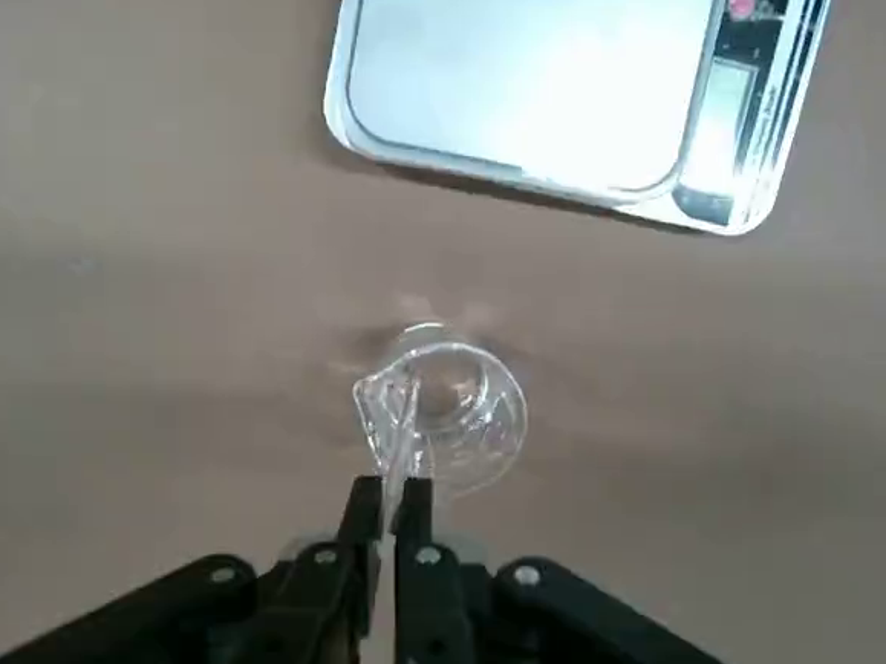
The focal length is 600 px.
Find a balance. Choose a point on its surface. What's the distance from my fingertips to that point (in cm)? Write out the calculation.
Where the fingertips would meet: pixel (395, 510), depth ≈ 15.6 cm
Balance: pixel (531, 65), depth ≈ 23.4 cm
Forward = object depth - fingertip depth = 23.4 - 15.6 = 7.8 cm
Right of the fingertips ≈ 5.0 cm
Down from the fingertips ≈ -15.1 cm
Distance = sqrt(forward^2 + right^2 + down^2) = sqrt(7.8^2 + 5.0^2 + (-15.1)^2) = 17.7 cm
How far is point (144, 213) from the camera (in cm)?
26.8
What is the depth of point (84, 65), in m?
0.26
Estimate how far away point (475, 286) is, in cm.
28.2
